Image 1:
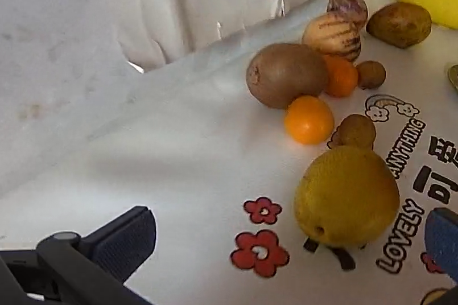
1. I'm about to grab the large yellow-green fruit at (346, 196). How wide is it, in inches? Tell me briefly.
Around 2 inches, I'd say.
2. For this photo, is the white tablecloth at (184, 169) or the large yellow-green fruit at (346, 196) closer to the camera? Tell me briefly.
The large yellow-green fruit.
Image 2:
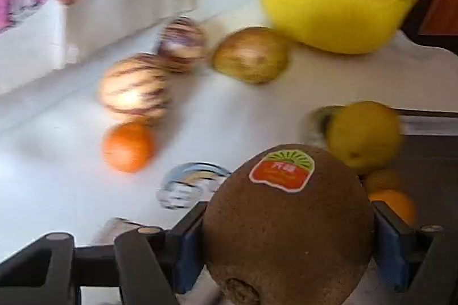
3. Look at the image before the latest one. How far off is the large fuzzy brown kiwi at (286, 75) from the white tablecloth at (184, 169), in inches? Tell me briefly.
Just about 4 inches.
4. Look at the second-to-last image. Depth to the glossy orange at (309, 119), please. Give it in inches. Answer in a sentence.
The depth is 11 inches.
